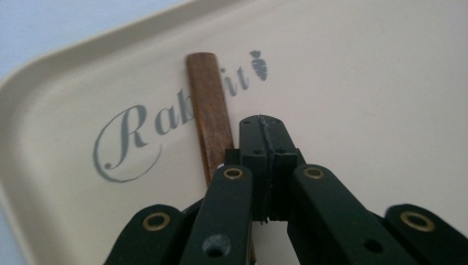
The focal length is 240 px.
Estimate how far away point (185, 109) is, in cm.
11.8
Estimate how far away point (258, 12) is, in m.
0.149
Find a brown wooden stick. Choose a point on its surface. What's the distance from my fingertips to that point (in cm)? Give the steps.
Where the fingertips would meet: at (255, 146), depth ≈ 11.2 cm
Brown wooden stick: at (206, 104), depth ≈ 11.4 cm
Forward = object depth − fingertip depth = 11.4 − 11.2 = 0.2 cm
Right of the fingertips ≈ -2.3 cm
Down from the fingertips ≈ -2.0 cm
Total distance = √(forward² + right² + down²) = √(0.2² + (-2.3)² + (-2.0)²) = 3.1 cm
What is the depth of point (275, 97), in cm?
12.9
